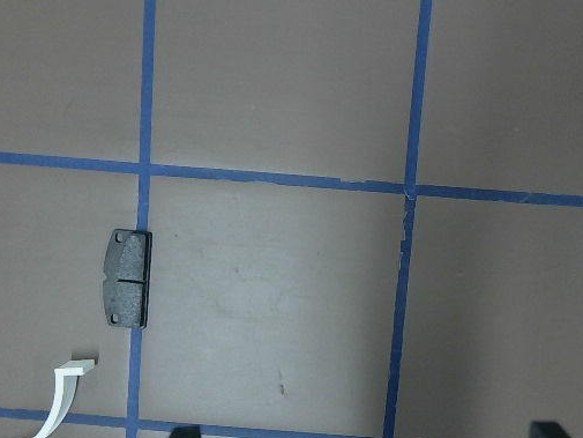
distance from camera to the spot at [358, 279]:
48.7 cm
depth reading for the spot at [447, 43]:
47.1 cm
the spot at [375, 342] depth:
48.9 cm
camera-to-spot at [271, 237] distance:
49.0 cm
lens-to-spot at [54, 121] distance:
49.7 cm
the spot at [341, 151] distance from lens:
48.2 cm
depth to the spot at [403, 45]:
47.3 cm
